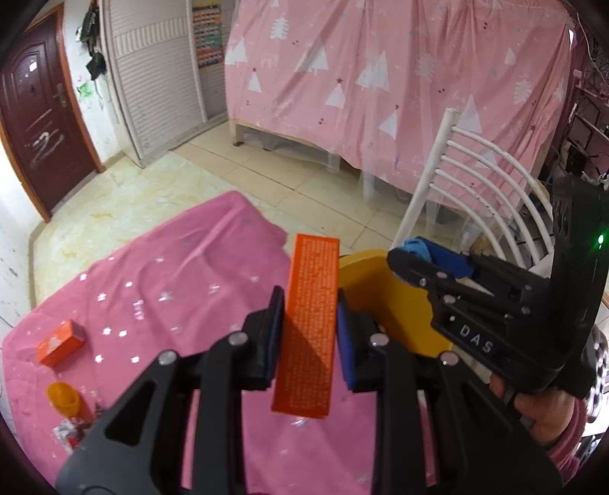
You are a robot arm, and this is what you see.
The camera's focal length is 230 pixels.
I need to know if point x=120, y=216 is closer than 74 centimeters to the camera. no
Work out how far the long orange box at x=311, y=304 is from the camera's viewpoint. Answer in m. About 0.105 meters from the camera.
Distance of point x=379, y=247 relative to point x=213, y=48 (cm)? I get 227.2 centimeters.
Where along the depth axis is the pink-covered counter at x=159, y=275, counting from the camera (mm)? Depth: 215 millimeters.
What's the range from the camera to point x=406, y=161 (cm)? 109.9 centimeters from the camera.
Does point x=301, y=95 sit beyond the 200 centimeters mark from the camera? no
